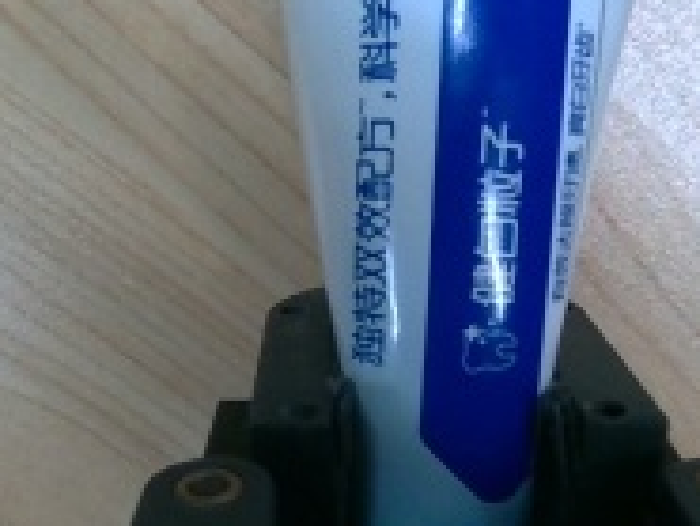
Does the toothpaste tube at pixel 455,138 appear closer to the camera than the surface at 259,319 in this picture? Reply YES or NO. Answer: YES
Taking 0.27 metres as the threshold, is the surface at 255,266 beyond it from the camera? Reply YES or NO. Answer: NO
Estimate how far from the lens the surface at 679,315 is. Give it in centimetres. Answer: 11.9 centimetres
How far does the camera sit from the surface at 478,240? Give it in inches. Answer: 2.8 inches
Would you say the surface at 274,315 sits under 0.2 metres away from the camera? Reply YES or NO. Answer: YES
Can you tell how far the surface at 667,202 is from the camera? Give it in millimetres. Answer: 117 millimetres
